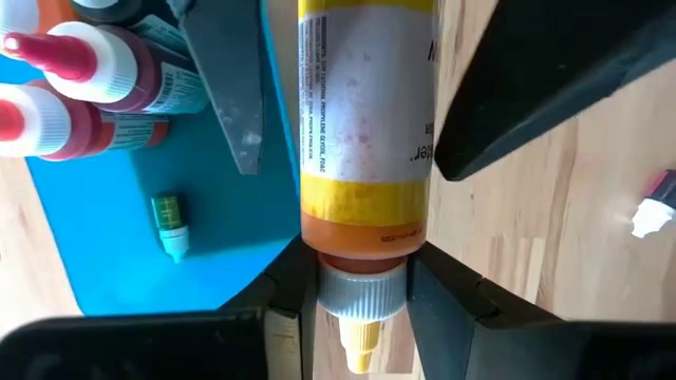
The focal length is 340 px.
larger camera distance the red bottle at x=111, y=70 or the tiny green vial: the tiny green vial
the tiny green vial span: 4.6 cm
